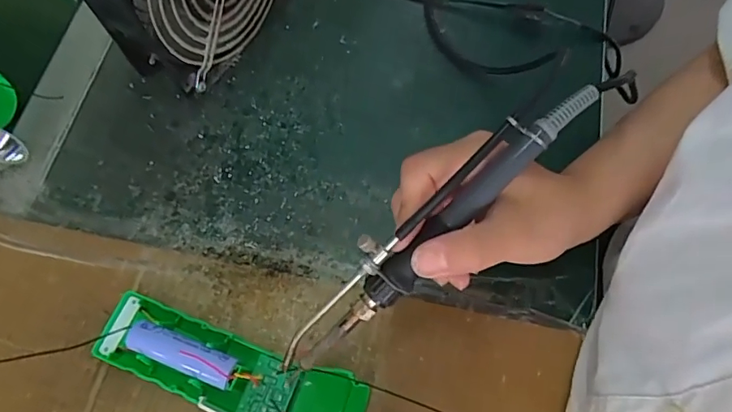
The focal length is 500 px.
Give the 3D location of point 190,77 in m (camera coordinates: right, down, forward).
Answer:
(-0.124, -0.091, 0.351)

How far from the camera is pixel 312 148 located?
362mm

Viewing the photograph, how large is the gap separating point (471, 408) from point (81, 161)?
0.312 metres

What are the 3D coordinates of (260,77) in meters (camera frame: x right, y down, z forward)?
(-0.080, -0.098, 0.380)

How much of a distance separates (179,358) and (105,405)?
0.062m

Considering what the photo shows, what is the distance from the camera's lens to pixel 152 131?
362 millimetres

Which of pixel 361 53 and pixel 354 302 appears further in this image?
pixel 361 53

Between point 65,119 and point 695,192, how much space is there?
1.305ft

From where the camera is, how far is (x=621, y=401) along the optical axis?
9.02 inches

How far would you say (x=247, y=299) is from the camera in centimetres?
31.6

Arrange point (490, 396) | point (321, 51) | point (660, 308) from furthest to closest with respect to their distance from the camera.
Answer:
point (321, 51) → point (490, 396) → point (660, 308)

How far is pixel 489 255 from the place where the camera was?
9.43 inches

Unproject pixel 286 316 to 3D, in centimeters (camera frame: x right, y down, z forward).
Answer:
(-5.0, 7.0, 31.2)

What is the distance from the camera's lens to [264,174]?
354 mm

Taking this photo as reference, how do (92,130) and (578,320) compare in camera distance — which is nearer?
(578,320)

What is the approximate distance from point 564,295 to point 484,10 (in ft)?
0.741

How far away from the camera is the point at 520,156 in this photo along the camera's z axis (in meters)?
0.238

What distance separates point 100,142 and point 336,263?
194 millimetres

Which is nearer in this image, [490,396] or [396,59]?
[490,396]

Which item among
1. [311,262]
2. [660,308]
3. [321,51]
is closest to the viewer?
[660,308]

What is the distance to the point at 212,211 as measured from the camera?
1.129ft

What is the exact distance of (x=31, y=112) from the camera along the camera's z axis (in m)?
0.364

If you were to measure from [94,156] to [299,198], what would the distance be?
0.151m
